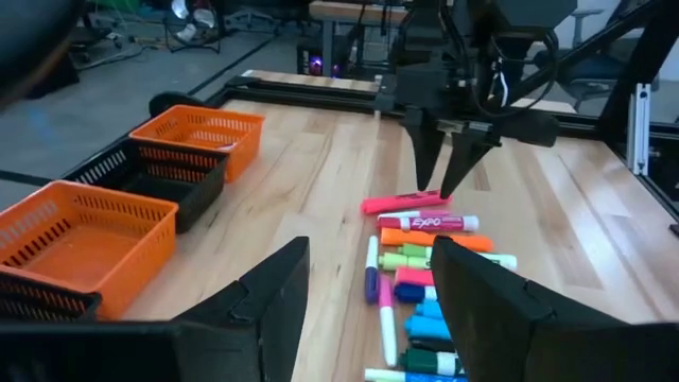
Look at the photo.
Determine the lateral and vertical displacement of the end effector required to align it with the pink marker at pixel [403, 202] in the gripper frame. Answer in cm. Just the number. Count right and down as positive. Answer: [6.6, 10.2]
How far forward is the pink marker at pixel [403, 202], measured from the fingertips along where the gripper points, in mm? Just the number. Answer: 308
